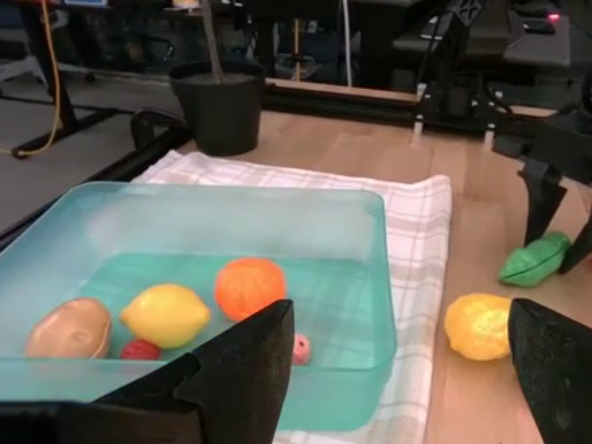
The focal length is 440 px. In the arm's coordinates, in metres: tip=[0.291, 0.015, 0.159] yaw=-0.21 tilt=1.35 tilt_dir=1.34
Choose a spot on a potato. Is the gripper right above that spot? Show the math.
Potato: pixel (67, 330)
Where the gripper would land: below the picture
Offset right in the picture ≈ -0.179 m
Offset up in the picture ≈ 0.110 m
Picture right, in the arm's axes = (cos(yaw), sin(yaw)) = (cos(-0.21), sin(-0.21)) = (0.978, -0.208)
Picture up, in the arm's axes = (-sin(yaw), cos(yaw)) = (0.208, 0.978)
Move = offset right × picture right + offset up × picture up = -0.179 × (0.978, -0.208) + 0.110 × (0.208, 0.978) = (-0.152, 0.145) m
Target = tip + move = (0.291, 0.015) + (-0.152, 0.145) = (0.139, 0.160) m
Length of the move = √((-0.152)² + 0.145²) = 0.210 m
Lined up (within 0.02 m)? 0.210 ≥ 0.02, so no
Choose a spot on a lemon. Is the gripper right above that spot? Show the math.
Lemon: pixel (167, 314)
Where the gripper would land: below the picture
Offset right in the picture ≈ -0.126 m
Offset up in the picture ≈ 0.132 m
Picture right, in the arm's axes = (cos(yaw), sin(yaw)) = (cos(-0.21), sin(-0.21)) = (0.978, -0.208)
Picture up, in the arm's axes = (-sin(yaw), cos(yaw)) = (0.208, 0.978)
Move = offset right × picture right + offset up × picture up = -0.126 × (0.978, -0.208) + 0.132 × (0.208, 0.978) = (-0.096, 0.155) m
Target = tip + move = (0.291, 0.015) + (-0.096, 0.155) = (0.195, 0.170) m
Length of the move = √((-0.096)² + 0.155²) = 0.182 m
Lined up (within 0.02 m)? 0.182 ≥ 0.02, so no
